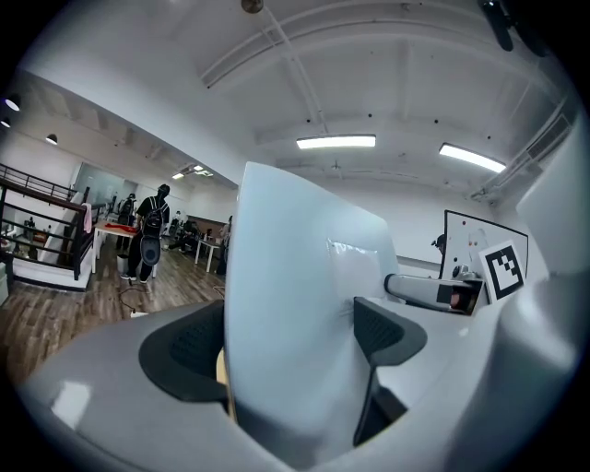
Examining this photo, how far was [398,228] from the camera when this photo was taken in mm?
2637

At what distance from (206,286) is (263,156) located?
10.893ft

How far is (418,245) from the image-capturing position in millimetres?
2412

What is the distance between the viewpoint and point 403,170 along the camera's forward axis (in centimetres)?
242.1

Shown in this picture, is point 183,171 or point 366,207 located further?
point 183,171

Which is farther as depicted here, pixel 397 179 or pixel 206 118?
pixel 397 179

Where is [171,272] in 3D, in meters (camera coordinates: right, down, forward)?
(-2.692, 0.876, 2.490)

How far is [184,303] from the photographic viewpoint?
1.67 meters

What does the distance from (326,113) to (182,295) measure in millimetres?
3986

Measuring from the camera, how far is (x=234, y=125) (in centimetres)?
230.1

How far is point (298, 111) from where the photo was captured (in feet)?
6.77

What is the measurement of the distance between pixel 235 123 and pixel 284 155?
1.49 meters

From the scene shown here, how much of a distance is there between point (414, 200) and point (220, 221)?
6191 millimetres

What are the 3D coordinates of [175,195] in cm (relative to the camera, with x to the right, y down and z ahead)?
(-543.4, -177.3, 533.1)

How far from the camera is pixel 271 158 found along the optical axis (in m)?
3.53

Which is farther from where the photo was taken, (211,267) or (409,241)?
(211,267)

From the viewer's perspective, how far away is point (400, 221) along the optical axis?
263.5 cm
